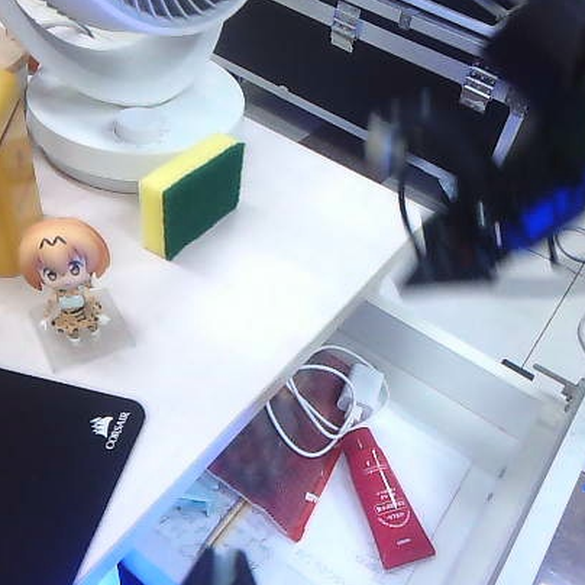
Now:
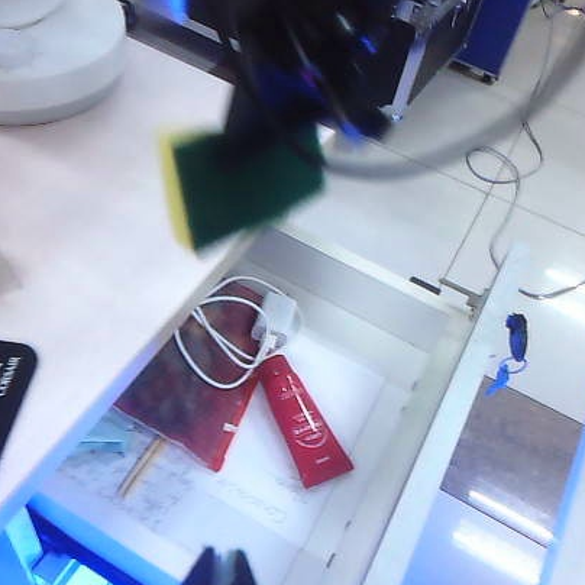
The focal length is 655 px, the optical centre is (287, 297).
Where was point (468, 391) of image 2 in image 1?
[564, 486]
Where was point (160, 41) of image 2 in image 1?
[257, 109]
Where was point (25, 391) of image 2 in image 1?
[132, 446]
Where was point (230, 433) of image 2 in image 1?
[312, 503]
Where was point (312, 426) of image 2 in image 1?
[394, 504]
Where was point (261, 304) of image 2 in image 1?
[348, 375]
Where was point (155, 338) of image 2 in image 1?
[255, 402]
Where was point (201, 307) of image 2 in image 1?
[293, 375]
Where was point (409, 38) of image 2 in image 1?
[503, 118]
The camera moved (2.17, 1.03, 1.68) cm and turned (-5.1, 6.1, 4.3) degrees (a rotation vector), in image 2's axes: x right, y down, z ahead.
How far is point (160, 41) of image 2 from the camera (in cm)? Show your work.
Same point in image 1: (257, 109)
Lens distortion: small
Corrected for the turn = (257, 109) rotated by (5.1, -6.1, -4.3) degrees = (168, 47)
Shift in x = 168 - 160 = 8 px, too small to triangulate
Depth ≈ 198.2 cm
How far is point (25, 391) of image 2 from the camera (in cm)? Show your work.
Same point in image 1: (132, 446)
Lens distortion: small
Corrected for the turn = (132, 446) rotated by (5.1, -6.1, -4.3) degrees = (69, 403)
Shift in x = 69 - 25 = 44 px
Pixels from centre = 69 - 287 = -218 px
Depth = (focal length × move right - pixels from centre × move ahead) / shift = (655 × 2.17 - (-218) × 1.68) / 44 = (1421.35 - (-366.24)) / 44 = 1787.59 / 44 = 40.6 cm
